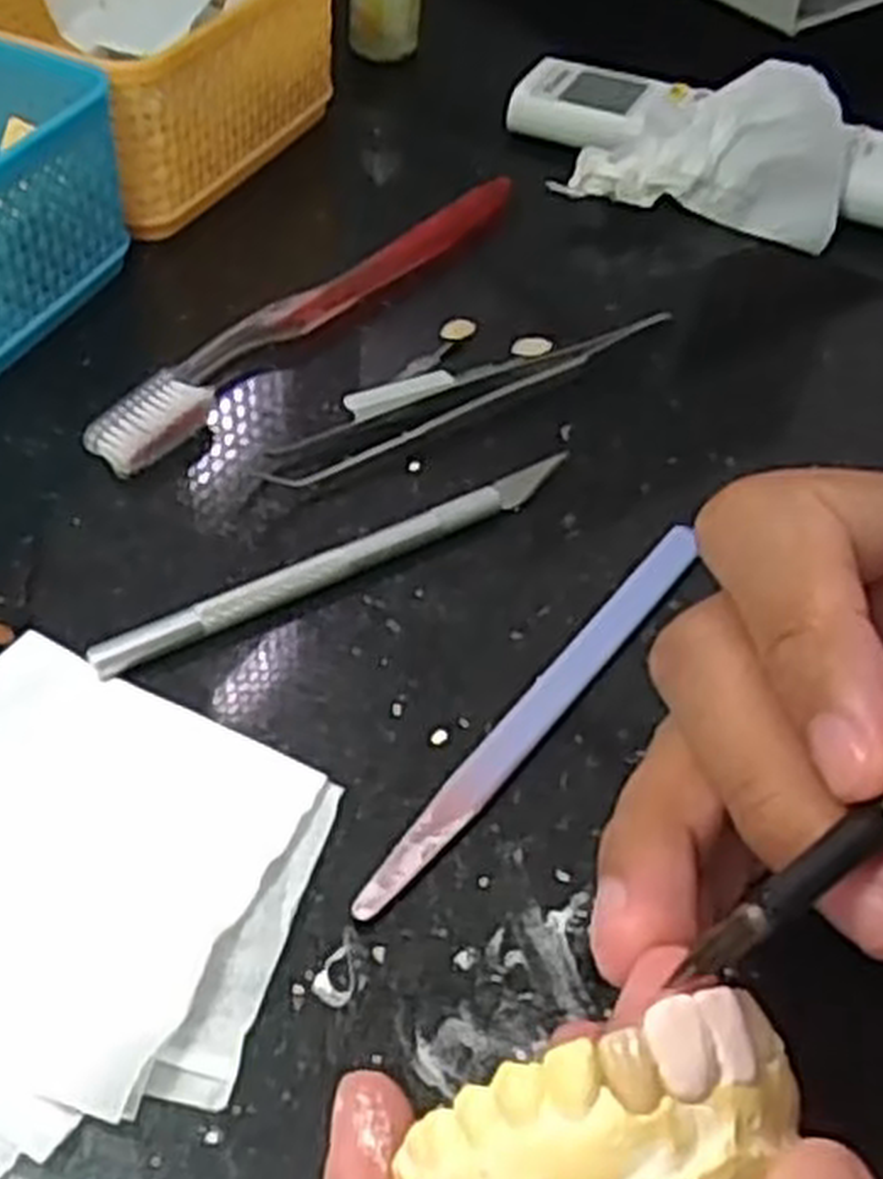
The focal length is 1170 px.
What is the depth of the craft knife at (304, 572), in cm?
29.7
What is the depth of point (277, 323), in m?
0.363
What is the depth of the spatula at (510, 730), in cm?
26.9
